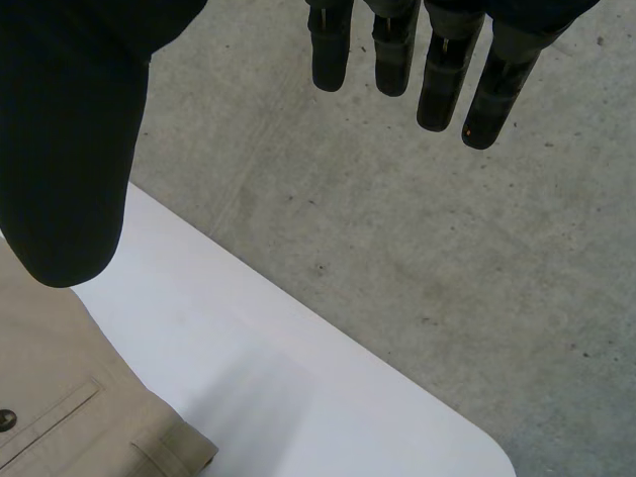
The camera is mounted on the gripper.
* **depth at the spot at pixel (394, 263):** 68 cm
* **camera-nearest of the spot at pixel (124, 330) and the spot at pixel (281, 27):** the spot at pixel (124, 330)
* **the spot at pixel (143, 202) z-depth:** 73 cm
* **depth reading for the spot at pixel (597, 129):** 58 cm
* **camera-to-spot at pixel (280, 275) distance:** 74 cm
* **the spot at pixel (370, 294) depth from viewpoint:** 71 cm
